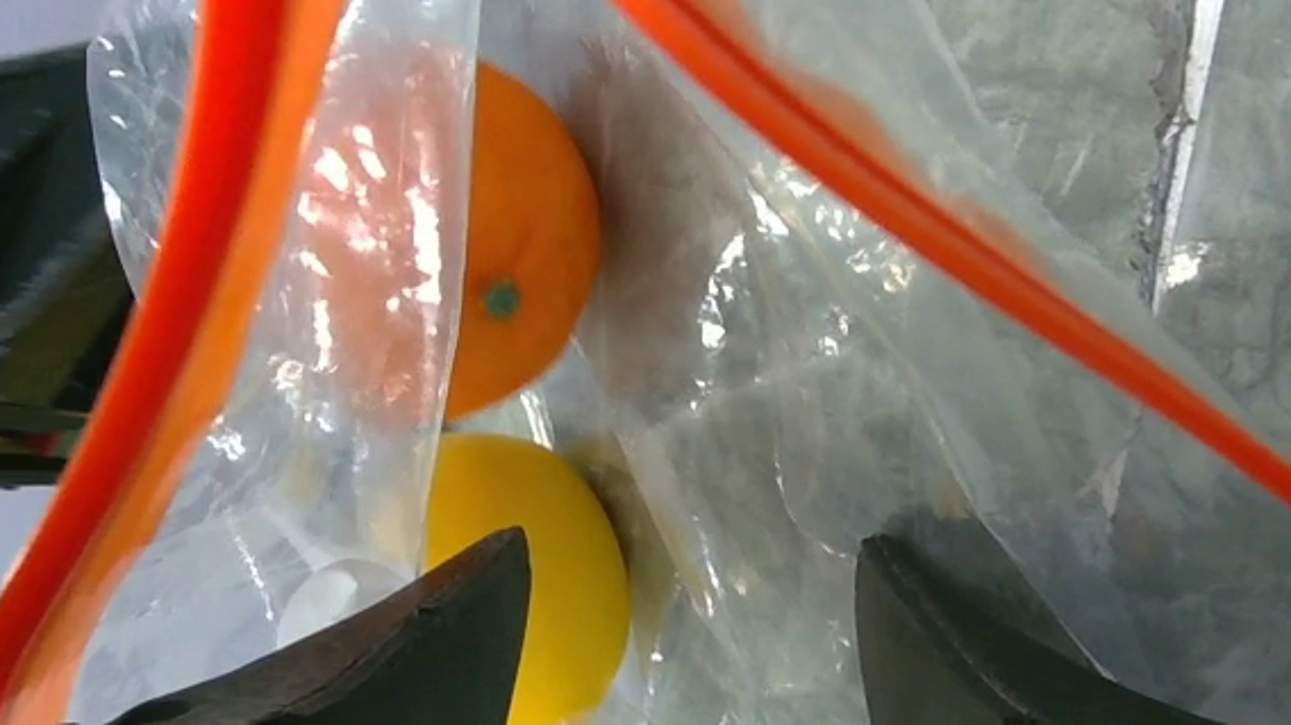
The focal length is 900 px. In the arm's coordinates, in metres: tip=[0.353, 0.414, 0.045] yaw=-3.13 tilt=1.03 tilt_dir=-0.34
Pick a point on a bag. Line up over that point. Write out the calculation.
Bag: pixel (776, 382)
Spot straight below the gripper: (816, 500)
Offset right in the picture ≈ -0.013 m
Offset up in the picture ≈ 0.018 m
Picture right, in the arm's axes = (cos(yaw), sin(yaw)) = (cos(-3.13), sin(-3.13)) = (-1.000, -0.012)
Picture up, in the arm's axes = (-sin(yaw), cos(yaw)) = (0.012, -1.000)
Move = offset right · picture right + offset up · picture up = -0.013 · (-1.000, -0.012) + 0.018 · (0.012, -1.000) = (0.013, -0.018) m
Goal = tip + move = (0.353, 0.414) + (0.013, -0.018) = (0.366, 0.396) m
Distance to move = √(0.013² + (-0.018)²) = 0.022 m
Lined up already (within 0.02 m)? 0.022 ≥ 0.02, so no
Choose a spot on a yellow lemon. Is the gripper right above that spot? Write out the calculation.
Yellow lemon: pixel (589, 639)
Spot straight below the gripper: (816, 500)
Offset right in the picture ≈ -0.048 m
Offset up in the picture ≈ -0.060 m
Picture right, in the arm's axes = (cos(yaw), sin(yaw)) = (cos(-3.13), sin(-3.13)) = (-1.000, -0.012)
Picture up, in the arm's axes = (-sin(yaw), cos(yaw)) = (0.012, -1.000)
Move = offset right · picture right + offset up · picture up = -0.048 · (-1.000, -0.012) + (-0.060) · (0.012, -1.000) = (0.047, 0.061) m
Goal = tip + move = (0.353, 0.414) + (0.047, 0.061) = (0.400, 0.475) m
Distance to move = √(0.047² + 0.061²) = 0.077 m
Lined up (within 0.02 m)? 0.077 ≥ 0.02, so no
